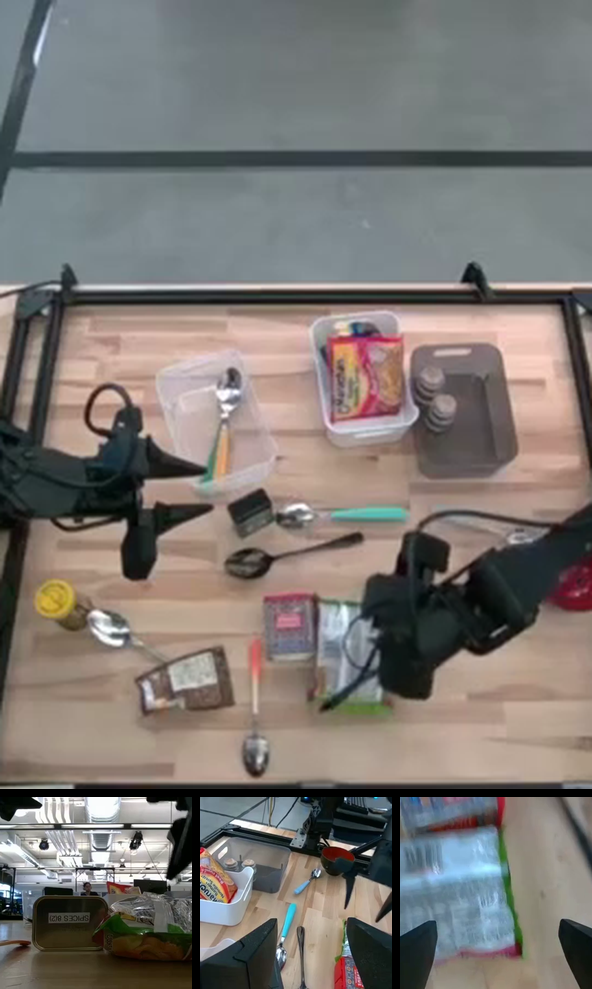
nearer of the spot at (536, 974) and the bag at pixel (432, 898): The bag at pixel (432, 898).
distance from camera to the spot at (459, 869): 0.14 metres.
the spot at (484, 842) range from camera: 0.16 metres.
distance from the bag at pixel (432, 898) to the spot at (536, 974): 0.12 metres.
